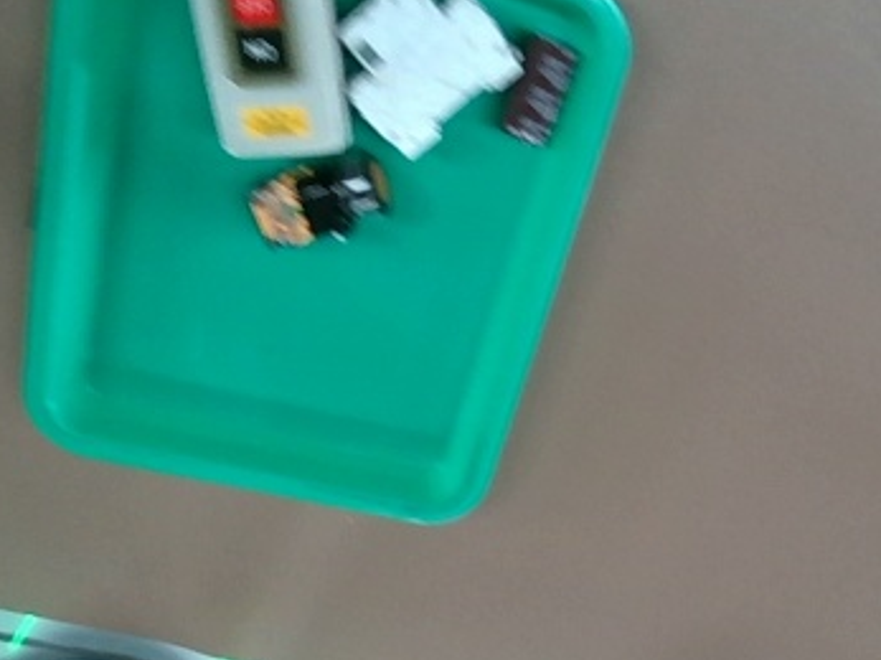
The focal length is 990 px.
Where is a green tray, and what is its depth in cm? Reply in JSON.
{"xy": [336, 374], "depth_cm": 58.7}
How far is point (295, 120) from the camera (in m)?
0.467
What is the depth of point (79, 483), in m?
0.607
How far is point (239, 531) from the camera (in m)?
0.639
